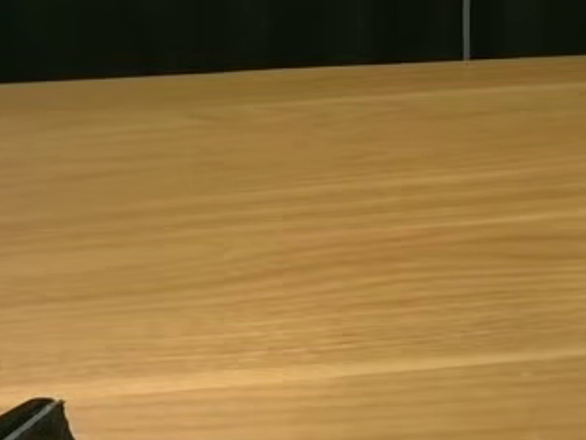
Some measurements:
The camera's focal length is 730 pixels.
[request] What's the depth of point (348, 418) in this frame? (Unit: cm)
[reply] 29.2 cm
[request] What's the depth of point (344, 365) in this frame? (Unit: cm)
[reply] 31.8 cm
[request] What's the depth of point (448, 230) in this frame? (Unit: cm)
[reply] 39.4 cm
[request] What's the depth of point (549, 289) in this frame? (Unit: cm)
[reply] 34.2 cm
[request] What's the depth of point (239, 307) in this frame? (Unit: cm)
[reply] 35.9 cm
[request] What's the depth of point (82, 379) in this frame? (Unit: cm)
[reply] 33.0 cm
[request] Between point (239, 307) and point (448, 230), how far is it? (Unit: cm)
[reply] 12.2 cm
